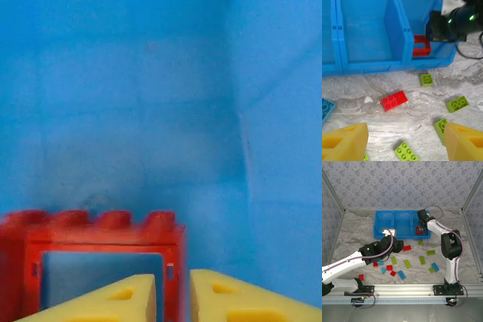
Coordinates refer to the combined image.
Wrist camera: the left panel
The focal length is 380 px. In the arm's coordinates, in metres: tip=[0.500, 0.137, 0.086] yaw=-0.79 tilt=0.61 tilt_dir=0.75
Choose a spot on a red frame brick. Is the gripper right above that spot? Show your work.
Red frame brick: at (79, 234)
Going straight down, the gripper lands at: (171, 279)
Gap right in the image ~ -0.026 m
Gap up in the image ~ 0.013 m
Image right, in the arm's axes = (cos(yaw), sin(yaw)) = (cos(-0.79), sin(-0.79)) = (0.704, -0.710)
Image up, in the arm's axes = (-sin(yaw), cos(yaw)) = (0.710, 0.704)
Move = gap right * image right + gap up * image up = -0.026 * (0.704, -0.710) + 0.013 * (0.710, 0.704) = (-0.009, 0.028) m
New position = tip + move = (0.500, 0.137) + (-0.009, 0.028) = (0.491, 0.165) m
Length of the move = sqrt((-0.009)**2 + 0.028**2) = 0.029 m
Lined up (within 0.02 m)? 0.029 >= 0.02, so no
